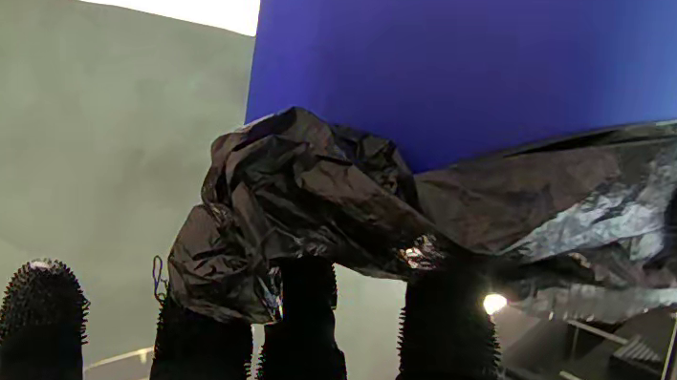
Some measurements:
1. From the point at [537, 374], how far is the point at [150, 299], in cm?
About 379.8 cm
2. Estimate depth: the point at [141, 270]. Use cm.
About 66.0 cm
3. What margin of depth does the point at [4, 115] have over the point at [387, 8], in cm?
About 35.8 cm
4. Check: the point at [150, 299] nearer than 160 cm to camera? Write 1 for yes and 0 for no.
1
5. Along the viewing direction, how far away is the point at [54, 228], in cm?
About 56.6 cm
